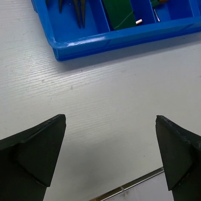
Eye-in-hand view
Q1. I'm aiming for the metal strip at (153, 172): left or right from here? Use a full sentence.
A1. With respect to the fingers, the metal strip at (153, 172) is located on the right.

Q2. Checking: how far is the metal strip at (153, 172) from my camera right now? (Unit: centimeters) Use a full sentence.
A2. The metal strip at (153, 172) sits 33.6 centimetres from the camera.

